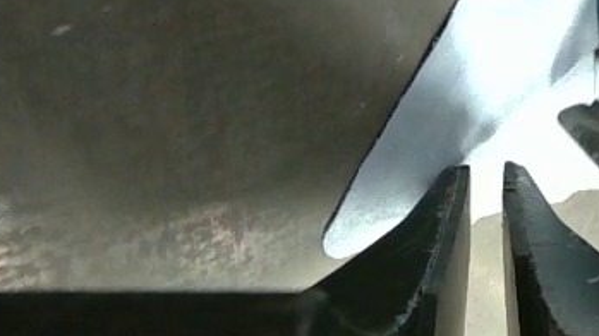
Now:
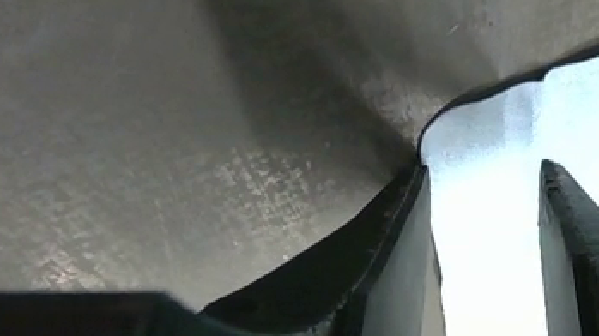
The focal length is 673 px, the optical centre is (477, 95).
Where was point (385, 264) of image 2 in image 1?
on the gripper
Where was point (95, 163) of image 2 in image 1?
[245, 277]
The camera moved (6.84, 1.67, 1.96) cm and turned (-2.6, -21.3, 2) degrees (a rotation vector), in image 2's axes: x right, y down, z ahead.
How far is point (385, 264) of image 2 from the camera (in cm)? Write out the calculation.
Same point in image 1: it moves with the camera, so can't triangulate
Depth ≈ 9.0 cm
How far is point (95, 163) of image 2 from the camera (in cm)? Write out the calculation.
Same point in image 1: (245, 277)
Lens distortion: small
With the camera's turn undone = (245, 277) rotated by (2.6, 21.3, -2) degrees = (510, 239)
Parallax in x = 510 - 95 = 415 px
Pixels from centre = 510 - 477 = 33 px
Depth = (focal length · move right - pixels from centre · move ahead) / parallax = (673 · 6.84 - 33 · 1.96) / 415 = (4603.32 - 64.68) / 415 = 4538.64 / 415 = 10.9 cm
